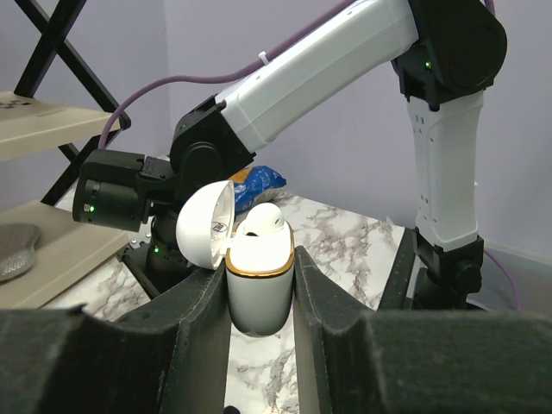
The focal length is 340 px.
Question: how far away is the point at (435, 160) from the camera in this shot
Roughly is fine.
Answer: around 37 centimetres

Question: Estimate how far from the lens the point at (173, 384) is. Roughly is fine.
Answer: around 6 centimetres

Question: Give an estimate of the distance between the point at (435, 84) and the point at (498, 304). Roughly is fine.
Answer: around 42 centimetres

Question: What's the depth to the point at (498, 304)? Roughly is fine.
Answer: around 55 centimetres

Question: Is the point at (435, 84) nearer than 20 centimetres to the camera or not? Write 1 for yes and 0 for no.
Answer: 0

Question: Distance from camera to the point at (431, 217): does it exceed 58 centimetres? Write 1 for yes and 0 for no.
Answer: 0

